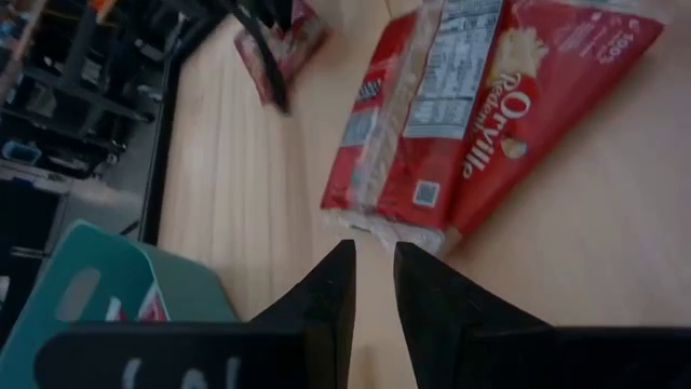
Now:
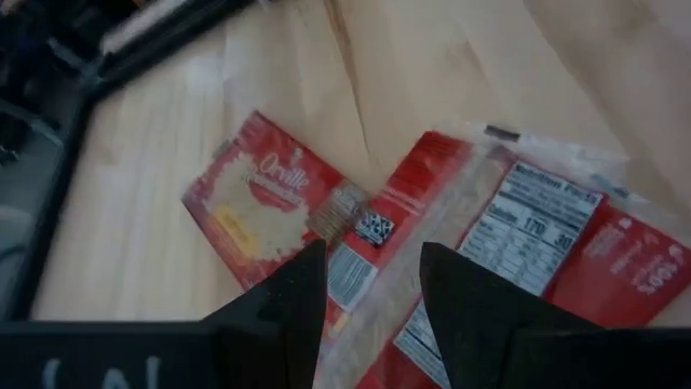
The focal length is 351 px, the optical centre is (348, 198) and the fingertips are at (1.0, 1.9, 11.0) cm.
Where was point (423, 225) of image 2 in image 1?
[400, 69]
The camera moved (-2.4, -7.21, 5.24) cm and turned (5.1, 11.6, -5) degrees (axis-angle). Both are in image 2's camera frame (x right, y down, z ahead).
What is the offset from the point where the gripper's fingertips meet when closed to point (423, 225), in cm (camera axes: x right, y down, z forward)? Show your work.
In image 1: (400, 69)
Lens distortion: small
Corrected for the turn = (400, 69) rotated by (-5.1, -11.6, 5) degrees = (337, 107)
Disparity in y = 107 − 225 = -118 px
Pixels from centre = 107 − 198 = -91 px
Depth = (focal length × move down − pixels from centre × move ahead) / disparity = (351 × (-7.21) − (-91) × 5.24) / (-118) = (-2530.71 − (-476.84)) / (-118) = -2053.87 / (-118) = 17.4 cm
Right of the camera = (x − centre x) × depth / focal length = (423 − 348) × 17.4 / 351 = 3.7 cm
Down from the camera = (y − centre y) × depth / focal length = (225 − 198) × 17.4 / 351 = 1.3 cm
From the fingertips = (right, down, depth) − fingertips = (3.7, 1.3, 17.4) − (1.0, 1.9, 11.0) = (2.7, -0.6, 6.4) cm
Would the fingertips close on that exact spot? no
